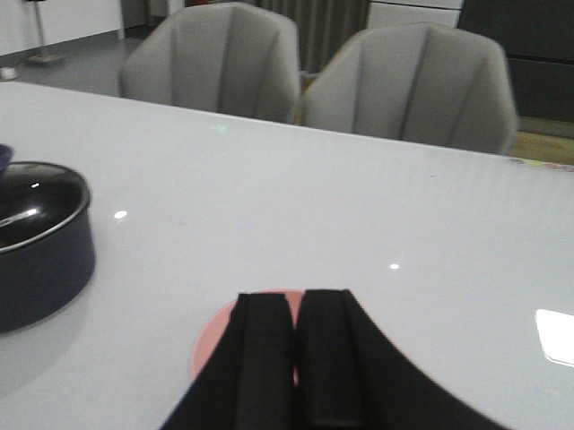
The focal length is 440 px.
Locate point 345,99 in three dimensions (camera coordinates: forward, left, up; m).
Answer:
(1.058, -0.133, 0.256)

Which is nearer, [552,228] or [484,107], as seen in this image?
[552,228]

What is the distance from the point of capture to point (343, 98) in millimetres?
1055

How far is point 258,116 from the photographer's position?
1131 millimetres

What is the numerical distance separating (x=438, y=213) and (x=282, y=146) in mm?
307

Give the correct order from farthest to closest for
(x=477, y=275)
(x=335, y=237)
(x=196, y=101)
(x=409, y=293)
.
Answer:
(x=196, y=101) → (x=335, y=237) → (x=477, y=275) → (x=409, y=293)

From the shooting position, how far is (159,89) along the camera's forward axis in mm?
1162

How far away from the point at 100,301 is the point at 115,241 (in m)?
0.099

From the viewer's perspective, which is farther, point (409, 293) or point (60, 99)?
point (60, 99)

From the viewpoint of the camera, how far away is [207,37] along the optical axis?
1.153m

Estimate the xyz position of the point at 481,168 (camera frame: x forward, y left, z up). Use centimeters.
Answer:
(74.1, -32.0, 6.2)

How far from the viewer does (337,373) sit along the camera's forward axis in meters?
0.086

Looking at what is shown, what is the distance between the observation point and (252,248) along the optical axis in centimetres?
52.1

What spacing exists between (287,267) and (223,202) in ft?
0.537

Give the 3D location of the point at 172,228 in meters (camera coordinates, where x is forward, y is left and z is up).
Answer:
(0.546, 0.147, -0.028)

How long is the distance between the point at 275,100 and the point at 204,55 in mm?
256

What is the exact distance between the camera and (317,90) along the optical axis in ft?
3.378

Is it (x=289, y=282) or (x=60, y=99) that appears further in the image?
(x=60, y=99)

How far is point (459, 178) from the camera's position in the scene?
70.6cm

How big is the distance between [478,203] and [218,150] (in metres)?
0.425

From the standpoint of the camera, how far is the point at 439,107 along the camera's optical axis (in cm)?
102.1

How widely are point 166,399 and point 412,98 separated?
2.984ft

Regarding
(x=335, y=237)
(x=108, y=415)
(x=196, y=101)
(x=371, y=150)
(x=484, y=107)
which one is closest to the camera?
(x=108, y=415)
